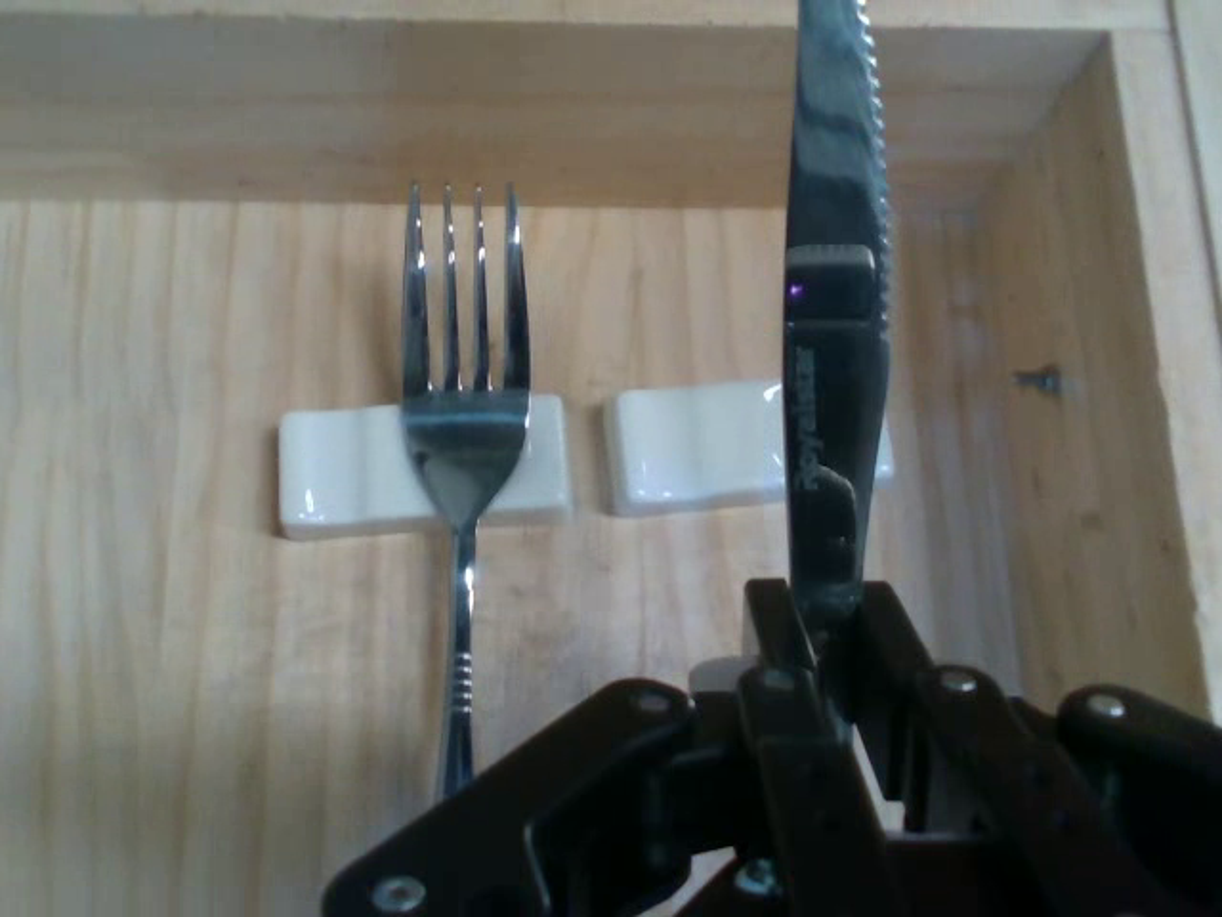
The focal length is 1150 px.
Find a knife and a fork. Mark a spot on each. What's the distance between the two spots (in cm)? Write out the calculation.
Knife: pixel (837, 218), depth ≈ 15.5 cm
Fork: pixel (464, 434), depth ≈ 30.6 cm
Offset across the image ≈ 7.4 cm
Depth offset = 30.6 - 15.5 = 15.1 cm
Distance = √(offset across the image² + depth offset²) = √(7.4² + 15.1²) = 16.8 cm
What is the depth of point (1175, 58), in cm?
27.5
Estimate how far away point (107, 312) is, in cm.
33.1
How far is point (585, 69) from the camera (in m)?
0.289
